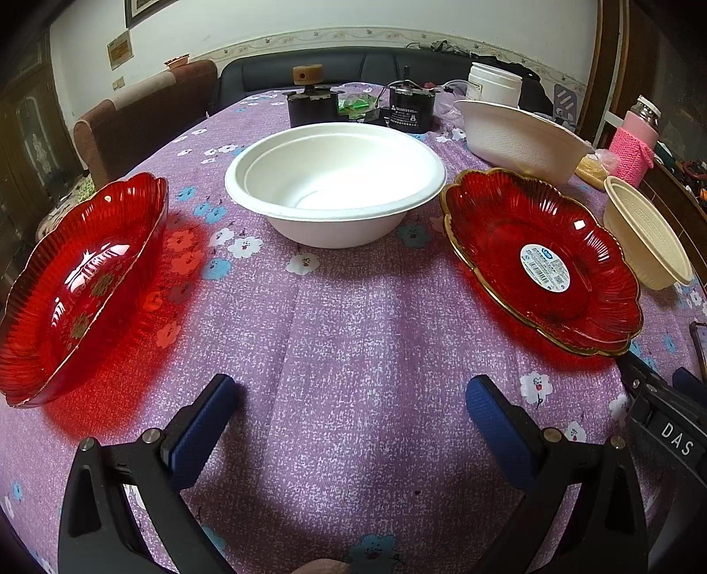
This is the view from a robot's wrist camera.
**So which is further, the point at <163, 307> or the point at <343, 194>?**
The point at <343, 194>.

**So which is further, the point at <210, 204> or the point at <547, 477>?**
The point at <210, 204>.

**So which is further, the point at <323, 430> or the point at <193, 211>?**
The point at <193, 211>.

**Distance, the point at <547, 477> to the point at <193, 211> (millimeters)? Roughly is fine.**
259 mm.

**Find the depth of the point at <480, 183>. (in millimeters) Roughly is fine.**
171 mm.

